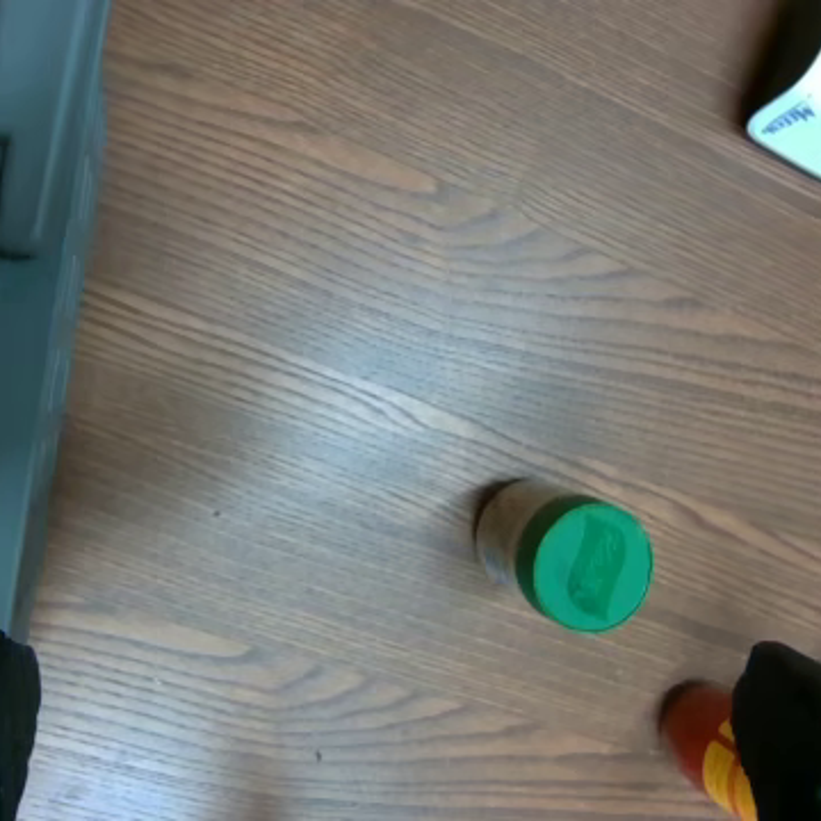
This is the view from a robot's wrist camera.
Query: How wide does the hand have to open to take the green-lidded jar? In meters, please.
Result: 0.059 metres.
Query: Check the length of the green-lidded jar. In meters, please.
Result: 0.101 metres.
